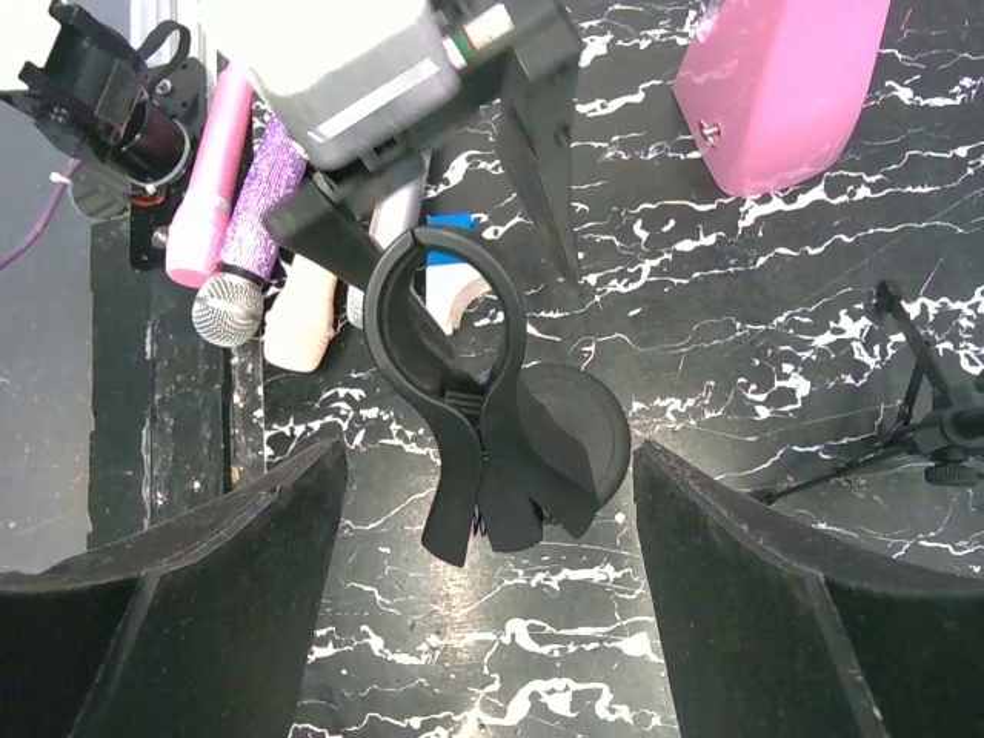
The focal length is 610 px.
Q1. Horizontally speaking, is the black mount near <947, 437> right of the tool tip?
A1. yes

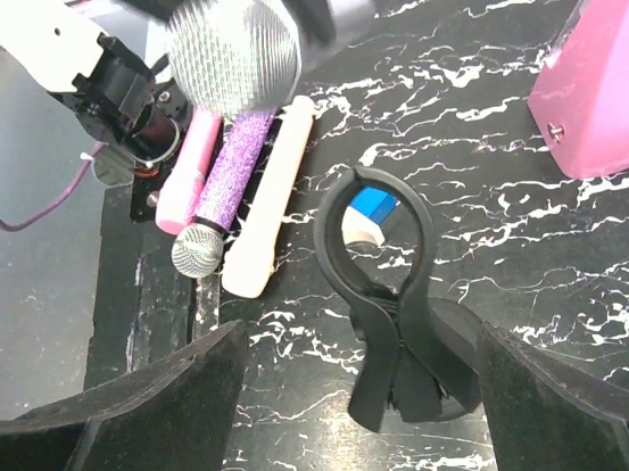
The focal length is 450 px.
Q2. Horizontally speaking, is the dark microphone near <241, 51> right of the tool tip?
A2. no

